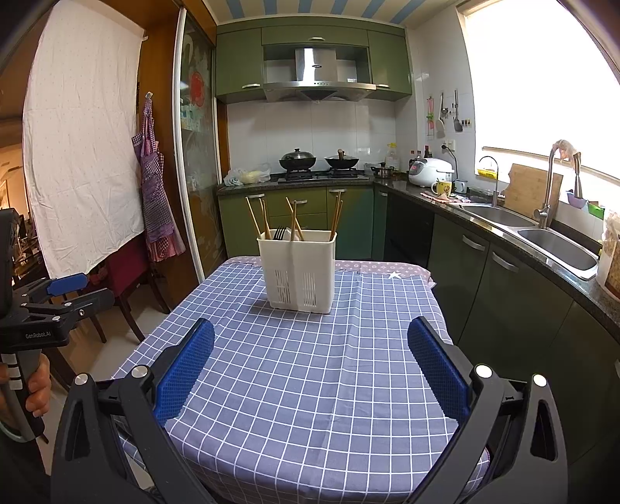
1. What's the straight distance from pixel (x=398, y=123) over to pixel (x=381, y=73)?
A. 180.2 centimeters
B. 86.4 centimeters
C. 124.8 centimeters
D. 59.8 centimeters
D
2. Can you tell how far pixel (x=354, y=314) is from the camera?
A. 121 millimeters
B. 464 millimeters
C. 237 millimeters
B
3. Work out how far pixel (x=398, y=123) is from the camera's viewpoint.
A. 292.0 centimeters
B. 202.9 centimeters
B
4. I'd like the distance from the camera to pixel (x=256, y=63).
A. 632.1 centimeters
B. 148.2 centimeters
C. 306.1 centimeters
B
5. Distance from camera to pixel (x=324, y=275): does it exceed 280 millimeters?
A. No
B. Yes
B
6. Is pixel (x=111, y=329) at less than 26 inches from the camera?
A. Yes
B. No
B
